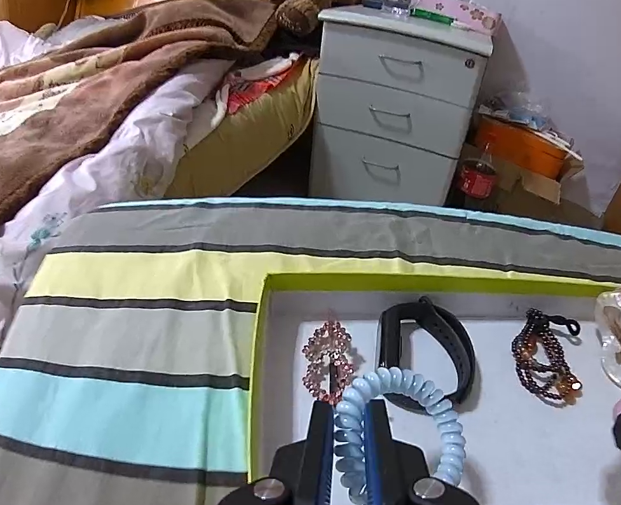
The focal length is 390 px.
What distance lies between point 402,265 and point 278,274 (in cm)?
9.8

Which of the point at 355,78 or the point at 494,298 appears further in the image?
the point at 355,78

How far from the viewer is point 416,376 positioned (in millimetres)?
134

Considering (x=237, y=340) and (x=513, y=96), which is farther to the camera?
(x=513, y=96)

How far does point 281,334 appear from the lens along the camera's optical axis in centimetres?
20.9

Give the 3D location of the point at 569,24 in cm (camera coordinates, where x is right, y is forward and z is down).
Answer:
(78.2, 89.1, -77.5)

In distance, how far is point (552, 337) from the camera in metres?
0.208

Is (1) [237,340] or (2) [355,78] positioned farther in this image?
(2) [355,78]

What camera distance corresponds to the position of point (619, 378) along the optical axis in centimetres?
19.1

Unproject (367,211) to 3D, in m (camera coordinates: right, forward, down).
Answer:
(0.045, 0.307, -0.033)

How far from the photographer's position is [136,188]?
0.493m

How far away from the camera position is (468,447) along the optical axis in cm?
16.5

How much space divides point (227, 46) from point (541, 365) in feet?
2.724

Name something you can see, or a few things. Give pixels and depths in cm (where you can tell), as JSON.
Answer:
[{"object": "black band", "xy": [425, 357]}, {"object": "brown blanket", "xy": [34, 128], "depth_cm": 59.3}, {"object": "pale blue coil hair tie", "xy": [436, 415]}, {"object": "green-rimmed tray", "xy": [260, 357], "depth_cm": 17.9}, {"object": "striped tablecloth", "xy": [118, 357], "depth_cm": 19.7}, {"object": "grey drawer cabinet", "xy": [396, 114], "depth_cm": 89.5}]

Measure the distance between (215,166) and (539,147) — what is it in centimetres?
89.9

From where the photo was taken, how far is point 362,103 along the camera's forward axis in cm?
91.0

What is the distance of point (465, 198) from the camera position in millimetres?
1056

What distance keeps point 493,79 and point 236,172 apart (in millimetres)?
913
